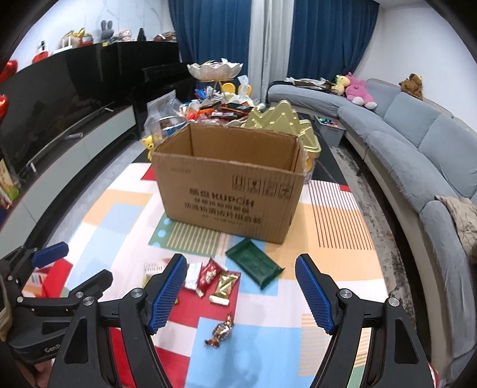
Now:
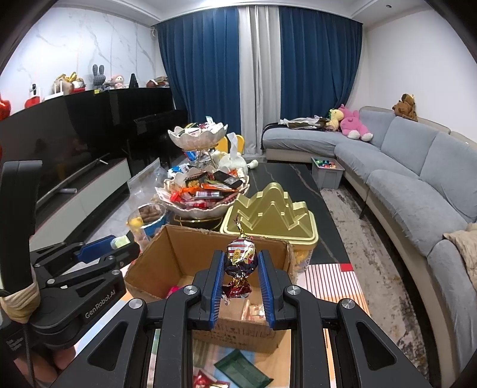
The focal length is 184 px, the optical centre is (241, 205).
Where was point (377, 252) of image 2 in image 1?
[371, 207]
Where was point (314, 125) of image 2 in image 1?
[320, 87]
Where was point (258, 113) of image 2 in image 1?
[265, 70]
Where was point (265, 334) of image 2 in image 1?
[283, 191]
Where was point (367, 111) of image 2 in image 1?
[374, 82]
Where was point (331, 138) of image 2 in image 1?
[335, 100]
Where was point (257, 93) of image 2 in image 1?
[265, 51]
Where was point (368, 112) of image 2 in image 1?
[375, 83]
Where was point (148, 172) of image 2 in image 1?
[164, 100]
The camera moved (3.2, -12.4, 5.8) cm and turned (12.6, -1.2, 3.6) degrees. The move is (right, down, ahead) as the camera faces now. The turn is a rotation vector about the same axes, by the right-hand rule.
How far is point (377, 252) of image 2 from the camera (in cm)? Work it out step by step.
Match in image 1: (371, 207)
Lens distortion: too large to triangulate
Depth by eye ≈ 88.5 cm
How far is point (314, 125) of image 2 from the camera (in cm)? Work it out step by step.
Match in image 1: (320, 87)
Lens distortion: too large to triangulate
Depth by eye ≈ 184.6 cm
